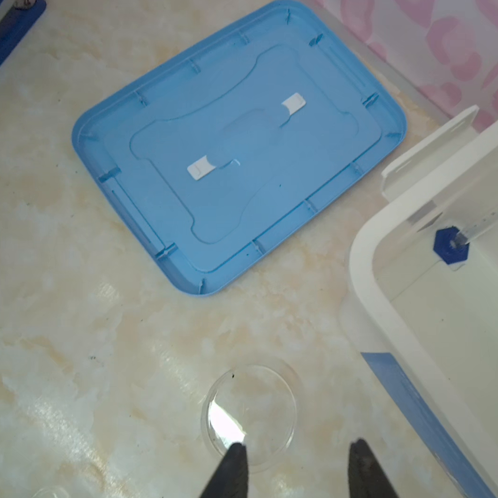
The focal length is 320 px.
quick depth q: does the flat light blue plastic lid need to go farther from the cam or closer to the cam to get to the big white plastic box @ column 365, row 284?
1. closer
2. farther
Answer:
1
In the photo, is the flat light blue plastic lid further right or further left than the big white plastic box @ column 365, row 284?
1. right
2. left
Answer:
2
Down or up in the image: which way moves the gripper away from the flat light blue plastic lid?
1. down
2. up
Answer:
1
